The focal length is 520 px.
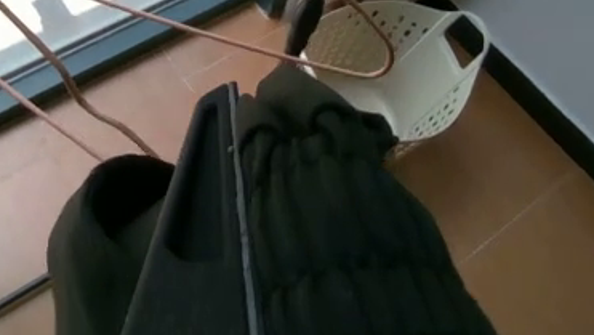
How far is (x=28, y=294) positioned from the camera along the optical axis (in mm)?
1153

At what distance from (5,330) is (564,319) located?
134.9cm

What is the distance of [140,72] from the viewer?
1.440 metres

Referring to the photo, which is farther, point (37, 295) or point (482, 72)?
point (482, 72)

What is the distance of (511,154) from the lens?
5.335ft

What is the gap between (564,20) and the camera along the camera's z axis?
1.461 metres

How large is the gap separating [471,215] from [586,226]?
0.327m

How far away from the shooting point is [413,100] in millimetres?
1488

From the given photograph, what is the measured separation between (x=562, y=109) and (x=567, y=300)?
52.5 cm

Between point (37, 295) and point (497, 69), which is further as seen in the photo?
point (497, 69)

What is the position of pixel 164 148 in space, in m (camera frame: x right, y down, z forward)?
(-0.357, -0.052, 1.372)

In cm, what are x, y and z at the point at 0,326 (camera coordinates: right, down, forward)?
(-66.6, 36.1, 111.6)

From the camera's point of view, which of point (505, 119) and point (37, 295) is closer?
point (37, 295)

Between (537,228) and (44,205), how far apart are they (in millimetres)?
1302

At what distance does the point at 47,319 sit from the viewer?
1.146 metres

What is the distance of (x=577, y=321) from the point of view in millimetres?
1461

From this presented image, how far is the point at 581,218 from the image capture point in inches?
62.58

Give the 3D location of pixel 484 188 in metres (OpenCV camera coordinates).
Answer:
(0.508, 0.053, 1.559)

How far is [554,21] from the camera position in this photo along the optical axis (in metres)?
1.481

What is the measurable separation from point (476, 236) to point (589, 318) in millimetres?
322

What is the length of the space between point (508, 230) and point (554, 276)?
0.154 meters
